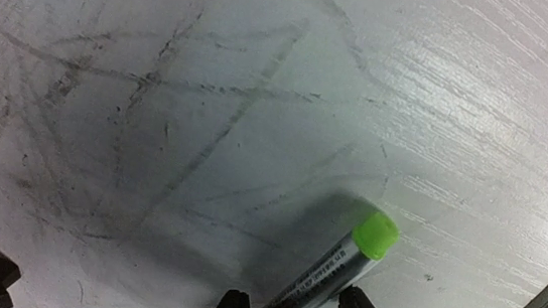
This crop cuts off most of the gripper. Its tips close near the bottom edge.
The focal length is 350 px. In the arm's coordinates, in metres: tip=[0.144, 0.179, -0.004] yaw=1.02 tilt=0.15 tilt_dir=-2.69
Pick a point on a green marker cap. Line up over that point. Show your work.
Green marker cap: pixel (376, 235)
Where the gripper would land: (299, 304)
Offset right in the image ≈ 0.018 m
Offset up in the image ≈ 0.030 m
Image right, in the arm's axes = (cos(yaw), sin(yaw)) = (cos(1.02), sin(1.02)) = (0.523, 0.852)
Image up, in the arm's axes = (-sin(yaw), cos(yaw)) = (-0.852, 0.523)
Move = offset right * image right + offset up * image up = 0.018 * (0.523, 0.852) + 0.030 * (-0.852, 0.523) = (-0.016, 0.031) m
Target = tip + move = (0.144, 0.179) + (-0.016, 0.031) = (0.128, 0.210) m
Distance to move = sqrt((-0.016)^2 + 0.031^2) = 0.035 m
Already lined up (within 0.02 m)? 0.035 >= 0.02, so no
